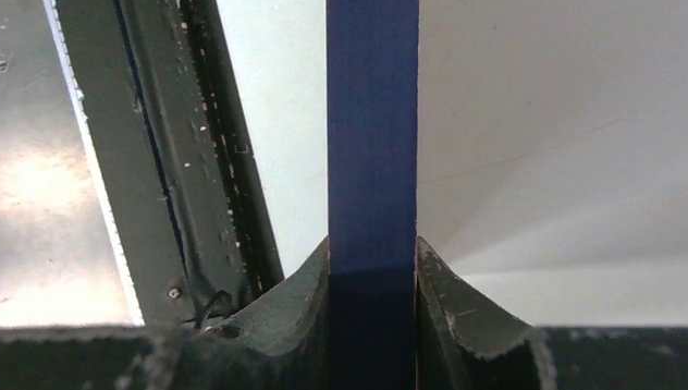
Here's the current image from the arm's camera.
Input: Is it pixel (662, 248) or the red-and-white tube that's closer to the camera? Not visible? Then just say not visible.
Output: not visible
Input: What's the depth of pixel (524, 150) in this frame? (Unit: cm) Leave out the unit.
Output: 41.8
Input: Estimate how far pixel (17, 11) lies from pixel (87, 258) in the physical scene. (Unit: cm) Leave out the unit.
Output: 24.6
